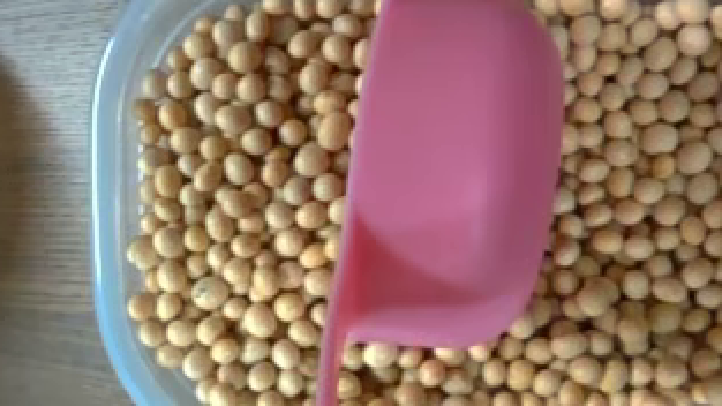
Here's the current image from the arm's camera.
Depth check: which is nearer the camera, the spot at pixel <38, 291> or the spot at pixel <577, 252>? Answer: The spot at pixel <577, 252>, I think.
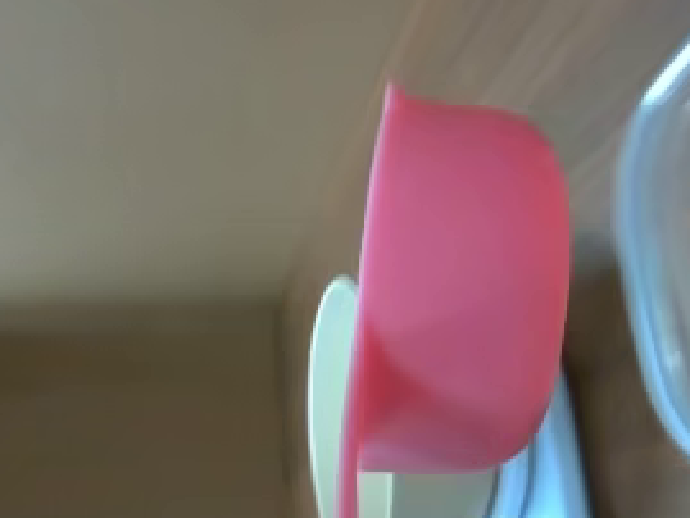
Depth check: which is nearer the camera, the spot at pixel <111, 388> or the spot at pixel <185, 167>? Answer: The spot at pixel <185, 167>, I think.
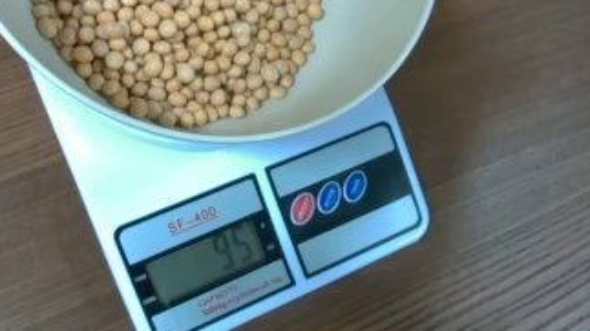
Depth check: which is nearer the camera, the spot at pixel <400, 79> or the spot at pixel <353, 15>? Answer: The spot at pixel <353, 15>, I think.
